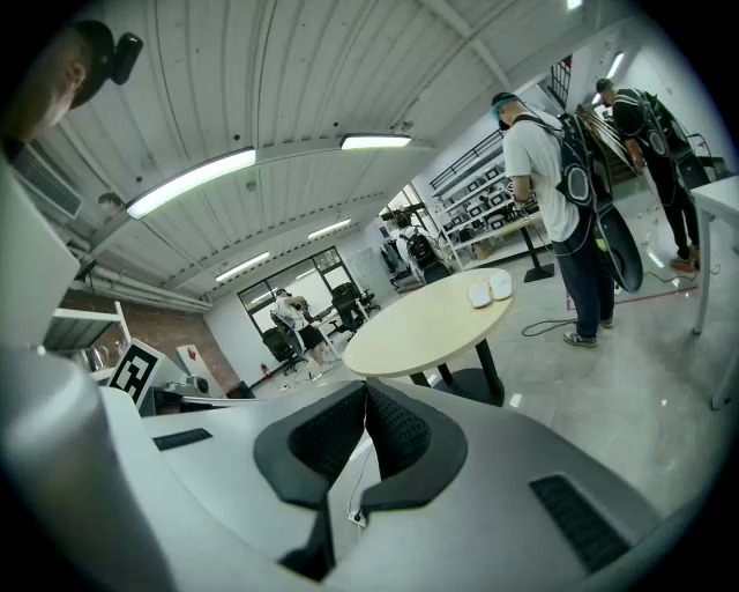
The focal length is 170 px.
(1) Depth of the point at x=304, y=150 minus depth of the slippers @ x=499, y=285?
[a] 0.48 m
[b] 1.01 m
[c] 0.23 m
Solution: b
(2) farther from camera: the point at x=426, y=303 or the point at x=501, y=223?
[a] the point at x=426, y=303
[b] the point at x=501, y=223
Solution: b
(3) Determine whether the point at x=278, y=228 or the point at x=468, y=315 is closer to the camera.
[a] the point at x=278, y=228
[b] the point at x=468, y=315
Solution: b
